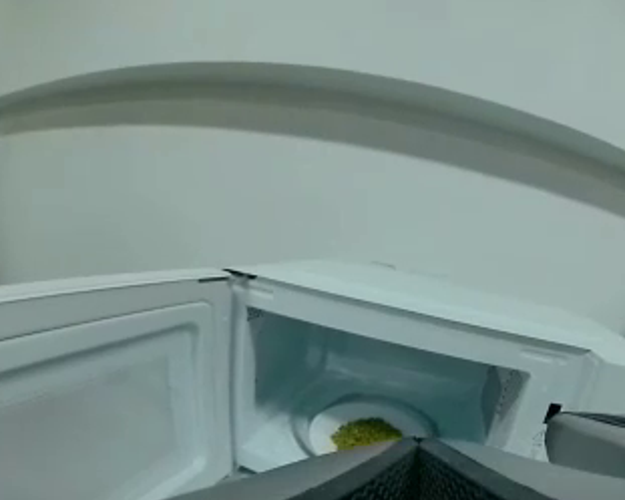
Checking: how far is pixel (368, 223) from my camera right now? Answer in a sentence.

Pixel (368, 223) lies at roughly 935 mm from the camera.

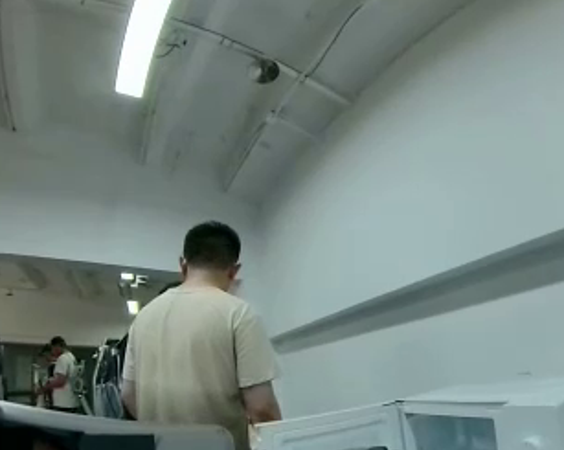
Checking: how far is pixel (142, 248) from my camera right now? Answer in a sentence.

Pixel (142, 248) lies at roughly 2970 mm from the camera.

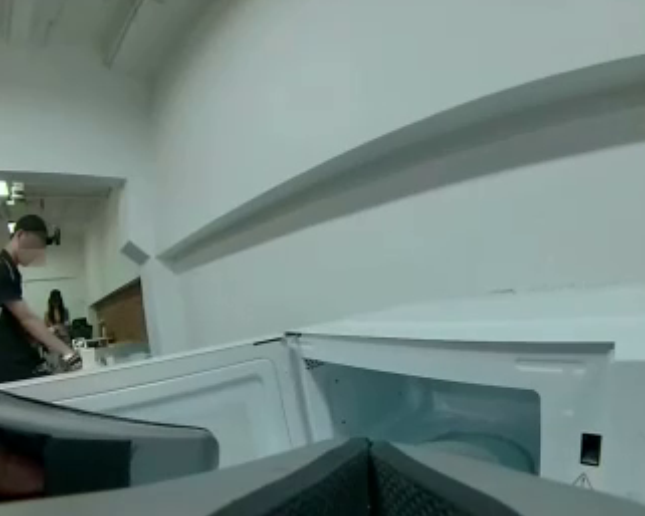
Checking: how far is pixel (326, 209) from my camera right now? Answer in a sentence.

Pixel (326, 209) lies at roughly 1250 mm from the camera.

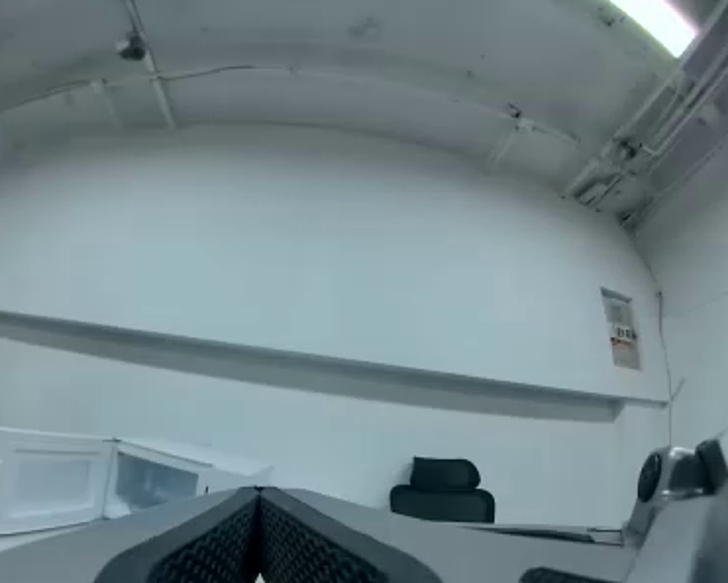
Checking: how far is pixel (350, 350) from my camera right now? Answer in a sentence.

Pixel (350, 350) lies at roughly 1397 mm from the camera.

